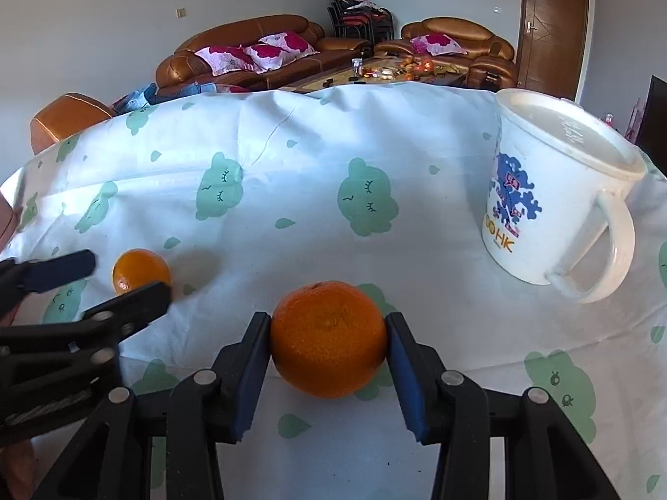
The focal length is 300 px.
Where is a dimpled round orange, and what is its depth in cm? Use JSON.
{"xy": [329, 337], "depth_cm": 9.8}
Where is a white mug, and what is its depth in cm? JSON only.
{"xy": [565, 174], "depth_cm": 10.1}
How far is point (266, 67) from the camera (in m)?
2.090
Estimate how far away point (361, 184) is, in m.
0.227
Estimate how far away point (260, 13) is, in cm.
252.5
